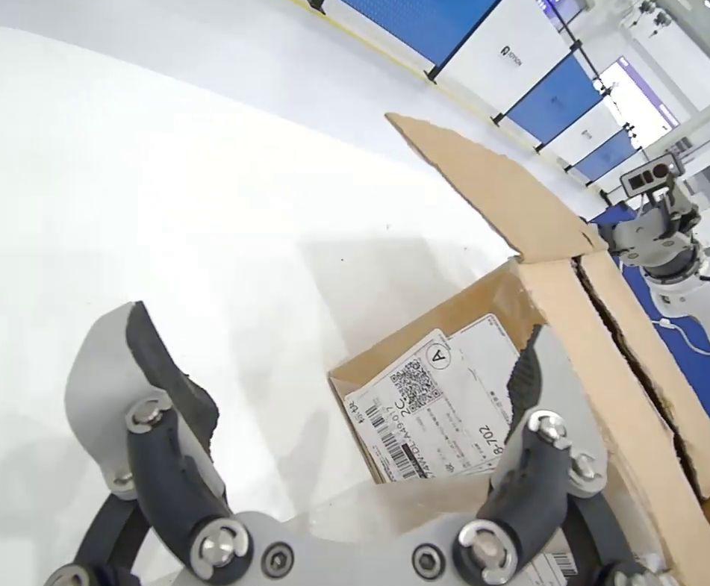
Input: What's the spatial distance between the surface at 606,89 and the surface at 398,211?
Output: 217.1 inches
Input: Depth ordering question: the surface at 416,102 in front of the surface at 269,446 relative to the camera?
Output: No
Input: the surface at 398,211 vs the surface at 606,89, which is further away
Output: The surface at 606,89
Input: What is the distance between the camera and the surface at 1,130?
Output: 8.1 inches
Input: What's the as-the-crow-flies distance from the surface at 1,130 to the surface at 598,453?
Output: 13.1 inches
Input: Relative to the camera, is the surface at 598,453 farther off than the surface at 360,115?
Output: No
